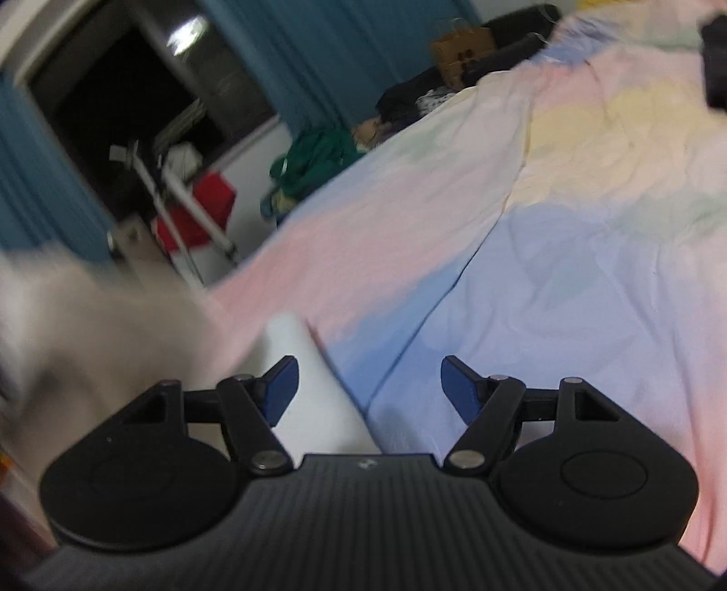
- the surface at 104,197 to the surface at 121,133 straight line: 43 cm
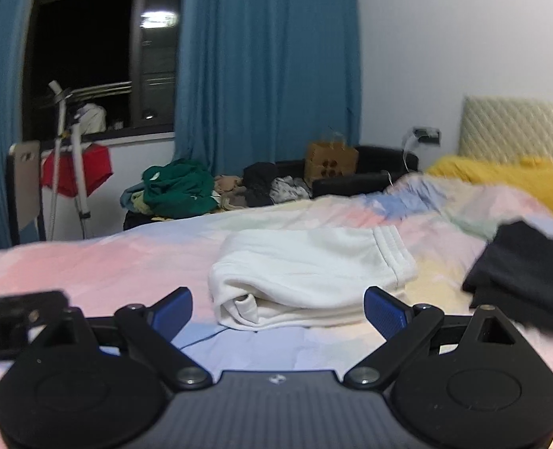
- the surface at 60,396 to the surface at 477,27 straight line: 185 cm
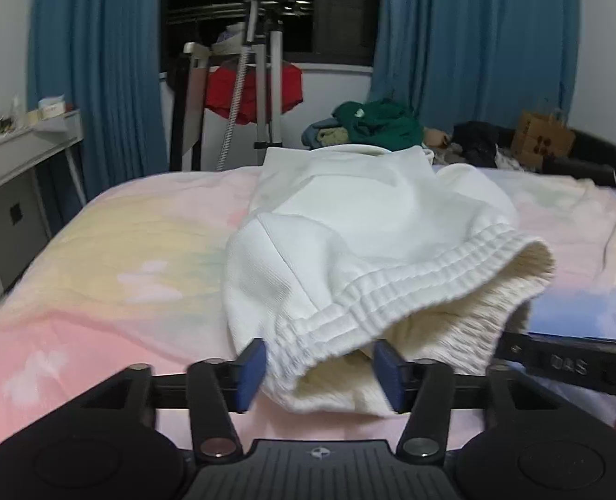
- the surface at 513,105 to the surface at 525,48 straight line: 40 cm
